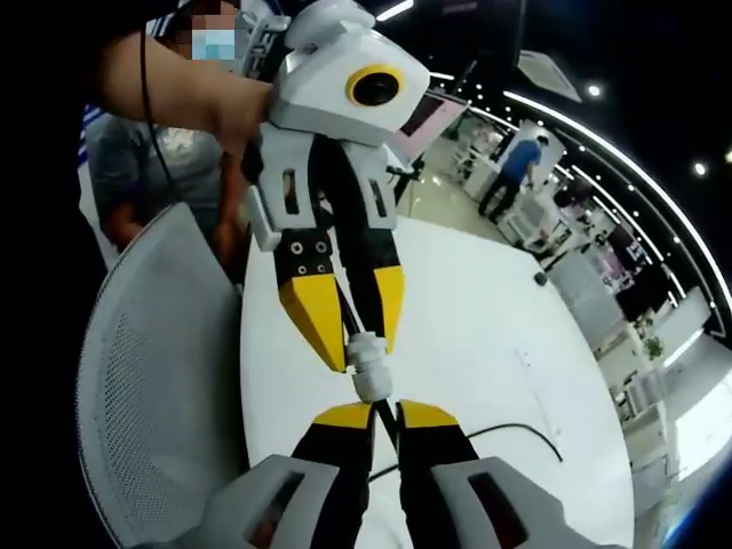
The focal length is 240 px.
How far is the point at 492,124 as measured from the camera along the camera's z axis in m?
4.23

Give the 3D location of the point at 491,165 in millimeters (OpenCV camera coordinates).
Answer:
(1858, -1919, 3264)

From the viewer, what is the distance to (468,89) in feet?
12.97

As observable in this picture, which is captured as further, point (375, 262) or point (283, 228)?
point (375, 262)

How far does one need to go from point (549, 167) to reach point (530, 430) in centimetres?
586.9

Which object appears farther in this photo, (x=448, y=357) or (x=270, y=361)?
(x=448, y=357)

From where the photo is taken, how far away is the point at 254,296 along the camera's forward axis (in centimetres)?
34.5

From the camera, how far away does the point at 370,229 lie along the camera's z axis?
133mm

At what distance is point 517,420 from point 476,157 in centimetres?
414.3

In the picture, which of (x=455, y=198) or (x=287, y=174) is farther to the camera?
(x=455, y=198)

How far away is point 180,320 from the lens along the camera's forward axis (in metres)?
0.21

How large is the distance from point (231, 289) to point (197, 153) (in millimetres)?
411

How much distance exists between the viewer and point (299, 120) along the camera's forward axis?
9.7 centimetres

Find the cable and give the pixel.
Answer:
(384, 404)

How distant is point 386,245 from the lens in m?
0.14

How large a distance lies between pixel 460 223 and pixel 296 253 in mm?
2977

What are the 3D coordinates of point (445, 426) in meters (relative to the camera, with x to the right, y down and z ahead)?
(0.026, 0.053, 0.076)

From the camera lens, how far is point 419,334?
1.397 ft
